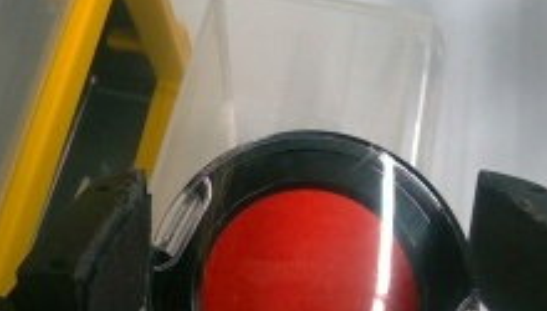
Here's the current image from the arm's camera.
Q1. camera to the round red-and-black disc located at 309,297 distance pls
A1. 8.6 cm

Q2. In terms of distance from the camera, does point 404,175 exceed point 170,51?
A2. No

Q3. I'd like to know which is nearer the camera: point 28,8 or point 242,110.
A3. Point 28,8

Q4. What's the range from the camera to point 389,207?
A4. 9.1 cm

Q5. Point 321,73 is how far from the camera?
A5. 22.2 cm

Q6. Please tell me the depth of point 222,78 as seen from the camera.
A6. 23.3 cm

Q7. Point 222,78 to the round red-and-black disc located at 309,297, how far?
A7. 16.0 cm

